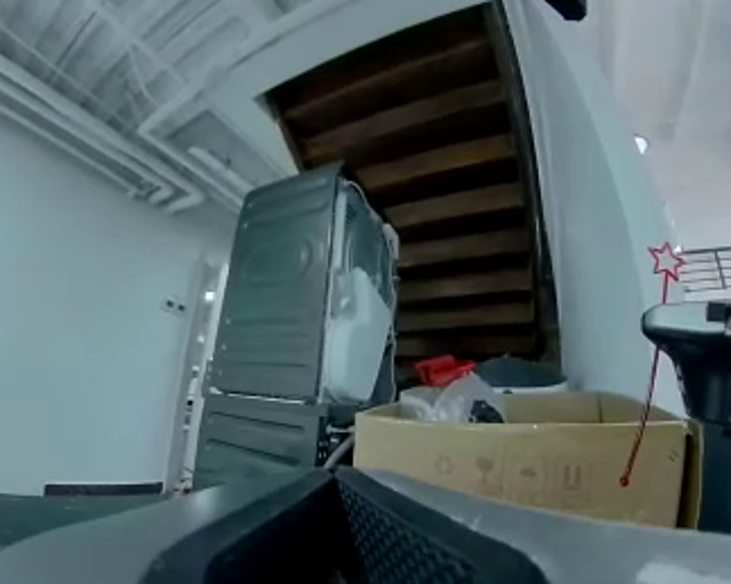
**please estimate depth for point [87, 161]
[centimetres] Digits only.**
182.7

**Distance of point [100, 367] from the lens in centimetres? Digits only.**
196.3

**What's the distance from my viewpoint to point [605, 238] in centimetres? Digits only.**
91.3

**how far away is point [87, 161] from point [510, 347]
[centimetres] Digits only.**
329.5

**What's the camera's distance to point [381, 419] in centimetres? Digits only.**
56.0

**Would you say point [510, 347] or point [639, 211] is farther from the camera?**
point [510, 347]

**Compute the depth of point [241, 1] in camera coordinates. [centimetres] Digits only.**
117.1

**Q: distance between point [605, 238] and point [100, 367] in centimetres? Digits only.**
285.5

